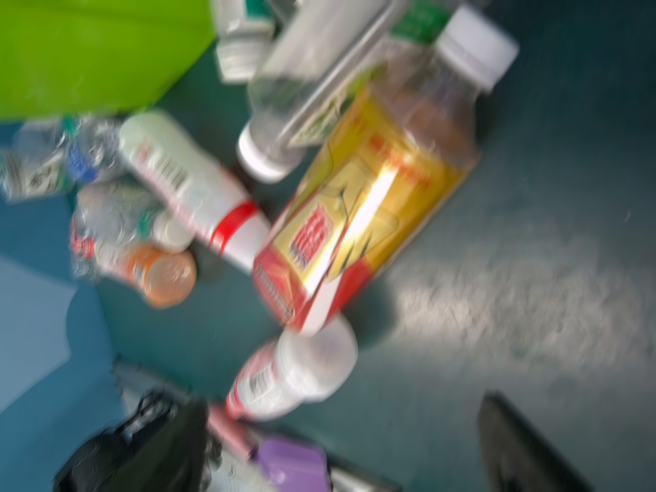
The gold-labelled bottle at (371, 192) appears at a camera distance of 15.4 cm.
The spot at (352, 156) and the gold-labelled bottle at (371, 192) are 1.7 cm apart.
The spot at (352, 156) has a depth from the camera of 15.4 cm.
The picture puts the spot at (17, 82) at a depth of 25.1 cm.
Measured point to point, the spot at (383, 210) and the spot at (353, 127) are 3.8 cm apart.
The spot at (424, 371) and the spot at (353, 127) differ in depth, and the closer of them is the spot at (353, 127).
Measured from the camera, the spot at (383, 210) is 15.7 cm away.
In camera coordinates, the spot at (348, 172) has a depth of 15.7 cm.
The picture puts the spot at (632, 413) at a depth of 17.1 cm.
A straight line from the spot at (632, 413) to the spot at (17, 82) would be 42.9 cm long.
